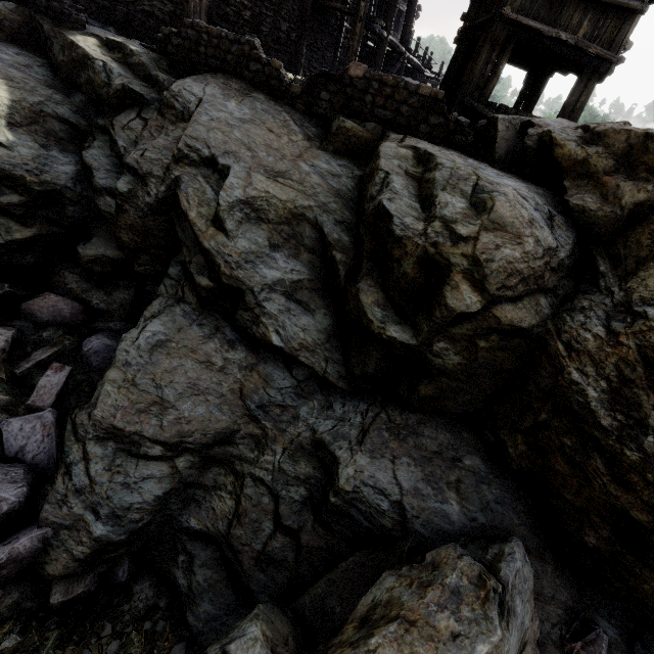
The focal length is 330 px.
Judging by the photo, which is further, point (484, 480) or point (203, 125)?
point (203, 125)

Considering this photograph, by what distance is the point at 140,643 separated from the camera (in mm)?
4020

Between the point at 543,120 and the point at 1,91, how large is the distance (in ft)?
31.6

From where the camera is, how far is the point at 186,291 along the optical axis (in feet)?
18.6

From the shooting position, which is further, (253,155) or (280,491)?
(253,155)

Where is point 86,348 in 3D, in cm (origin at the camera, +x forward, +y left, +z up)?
(575, 423, -39)

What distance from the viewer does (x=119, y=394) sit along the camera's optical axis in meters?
4.60

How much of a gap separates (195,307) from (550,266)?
5253mm

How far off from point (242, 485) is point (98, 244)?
554 cm

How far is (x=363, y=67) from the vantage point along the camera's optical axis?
19.2 ft

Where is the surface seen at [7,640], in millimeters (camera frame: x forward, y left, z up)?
(3705, 3618, -3549)

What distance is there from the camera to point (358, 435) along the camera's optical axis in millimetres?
4625

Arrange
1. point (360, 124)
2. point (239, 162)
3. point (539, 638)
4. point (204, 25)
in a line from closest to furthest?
point (539, 638) → point (239, 162) → point (360, 124) → point (204, 25)

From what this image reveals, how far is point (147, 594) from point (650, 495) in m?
6.07

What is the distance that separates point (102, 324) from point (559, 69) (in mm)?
15679

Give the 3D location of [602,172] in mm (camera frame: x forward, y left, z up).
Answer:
(4230, -3563, 2003)

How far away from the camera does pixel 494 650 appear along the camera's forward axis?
2.69 m

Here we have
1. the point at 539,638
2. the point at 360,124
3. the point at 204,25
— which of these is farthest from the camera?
the point at 204,25

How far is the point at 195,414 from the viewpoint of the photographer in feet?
15.5

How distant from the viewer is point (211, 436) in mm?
4684

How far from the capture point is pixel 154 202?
19.6 feet

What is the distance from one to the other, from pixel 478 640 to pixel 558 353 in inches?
117

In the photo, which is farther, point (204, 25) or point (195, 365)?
point (204, 25)
